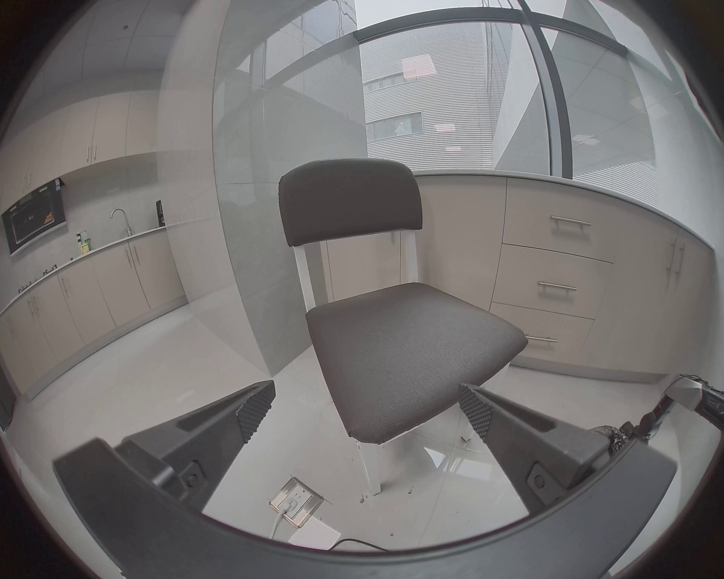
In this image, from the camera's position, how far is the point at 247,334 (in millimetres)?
731

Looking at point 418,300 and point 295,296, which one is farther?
point 295,296

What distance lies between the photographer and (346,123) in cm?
93.0

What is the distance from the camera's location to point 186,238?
787 mm

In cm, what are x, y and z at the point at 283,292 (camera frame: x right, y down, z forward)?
(-33.7, 1.4, 80.9)

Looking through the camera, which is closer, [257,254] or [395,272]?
[257,254]

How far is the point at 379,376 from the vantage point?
10.37 inches

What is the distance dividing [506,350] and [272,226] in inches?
31.68

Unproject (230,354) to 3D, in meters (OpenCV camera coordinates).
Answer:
(-0.744, 0.368, 0.945)

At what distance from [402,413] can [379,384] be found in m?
0.052

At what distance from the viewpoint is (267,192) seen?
2.111 feet

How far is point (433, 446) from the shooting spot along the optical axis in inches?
19.63

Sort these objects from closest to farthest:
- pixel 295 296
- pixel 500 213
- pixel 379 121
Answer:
pixel 500 213 < pixel 295 296 < pixel 379 121

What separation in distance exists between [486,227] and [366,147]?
103.4cm

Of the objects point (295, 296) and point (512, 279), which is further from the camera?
point (295, 296)

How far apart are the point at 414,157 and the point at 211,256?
1.331 meters

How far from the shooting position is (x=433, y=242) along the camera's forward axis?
694 millimetres

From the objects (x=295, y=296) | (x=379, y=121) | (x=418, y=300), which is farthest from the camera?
(x=379, y=121)

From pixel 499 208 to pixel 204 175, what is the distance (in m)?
0.988

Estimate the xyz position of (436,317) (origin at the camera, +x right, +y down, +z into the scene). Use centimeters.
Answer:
(15.7, 6.1, 39.3)

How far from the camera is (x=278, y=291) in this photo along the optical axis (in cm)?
78.3

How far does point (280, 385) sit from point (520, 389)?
1.037 metres

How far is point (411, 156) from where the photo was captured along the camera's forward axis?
116.5 cm
